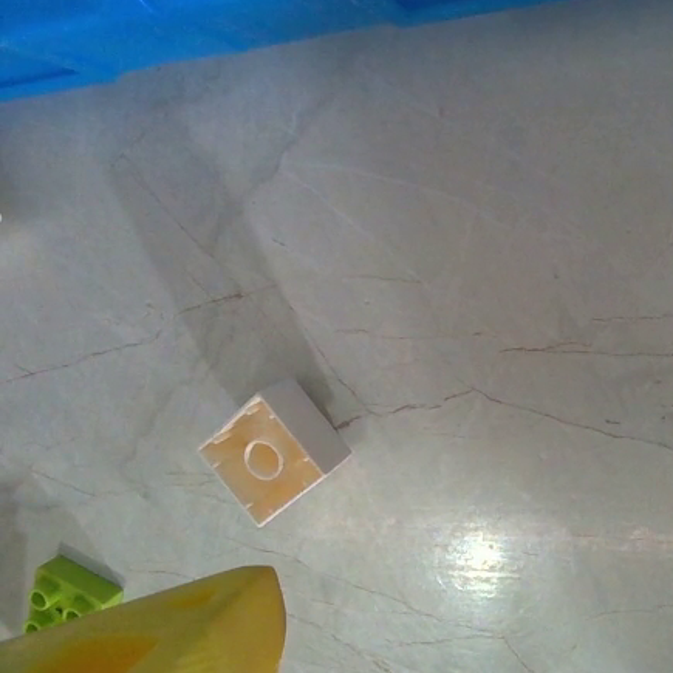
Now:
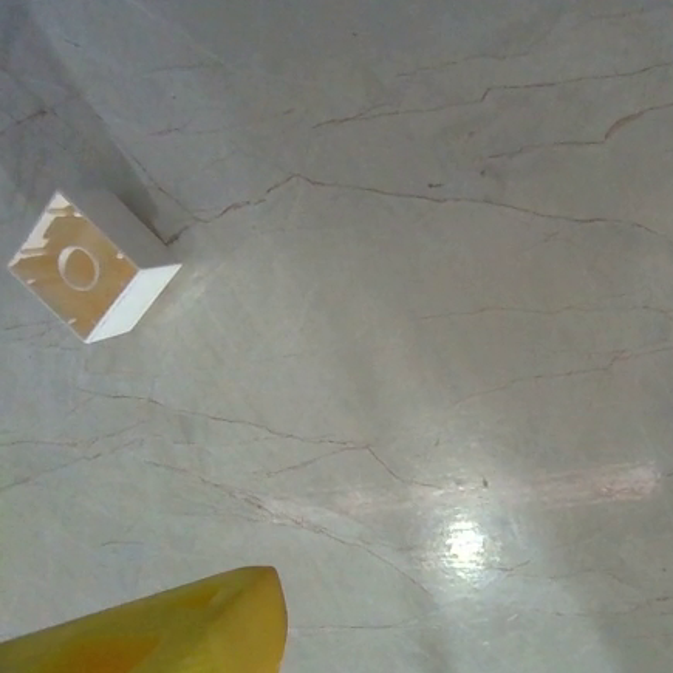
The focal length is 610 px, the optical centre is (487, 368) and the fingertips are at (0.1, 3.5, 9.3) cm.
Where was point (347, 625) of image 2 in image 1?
out of view
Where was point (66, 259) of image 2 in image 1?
[252, 449]
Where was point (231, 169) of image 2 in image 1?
[412, 374]
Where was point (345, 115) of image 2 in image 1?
[534, 345]
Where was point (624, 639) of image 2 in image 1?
out of view
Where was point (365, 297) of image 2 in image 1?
[525, 508]
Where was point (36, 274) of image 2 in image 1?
[220, 456]
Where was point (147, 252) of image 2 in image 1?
[321, 441]
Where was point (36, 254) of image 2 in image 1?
[223, 439]
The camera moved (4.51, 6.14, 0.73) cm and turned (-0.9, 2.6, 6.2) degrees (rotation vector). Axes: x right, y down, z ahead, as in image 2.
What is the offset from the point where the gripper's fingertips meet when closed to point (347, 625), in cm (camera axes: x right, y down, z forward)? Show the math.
Match in image 1: out of view, so can't triangulate
Depth ≈ 21.9 cm
Right of the camera = (x - centre x) · depth / focal length = (347 - 487) · 21.9 / 610 = -5.0 cm
Down from the camera = (y - centre y) · depth / focal length = (625 - 368) · 21.9 / 610 = 9.2 cm
Offset = (right, down, depth) - fingertips = (-5.0, 9.2, 21.9) - (0.1, 3.5, 9.3) = (-5.1, 5.7, 12.6) cm
Between the fingers? no
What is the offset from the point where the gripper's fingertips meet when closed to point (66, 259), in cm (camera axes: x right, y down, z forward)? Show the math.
Match in image 1: (252, 449)
Lens distortion: small
Corrected for the turn = (252, 449) rotated by (0.9, -2.6, -6.2) degrees = (230, 467)
Disparity in y = 467 - 259 = 208 px
Pixels from centre = 467 - 368 = 99 px
Depth = (focal length · move down - pixels from centre · move ahead) / disparity = (610 · 6.14 - 99 · 0.73) / 208 = (3745.4 - 72.27) / 208 = 3673.13 / 208 = 17.7 cm
Right of the camera ≈ -12.4 cm
Down from the camera ≈ -3.2 cm
Offset = (right, down, depth) - fingertips = (-12.4, -3.2, 17.7) - (0.1, 3.5, 9.3) = (-12.5, -6.7, 8.4) cm
Between the fingers? no
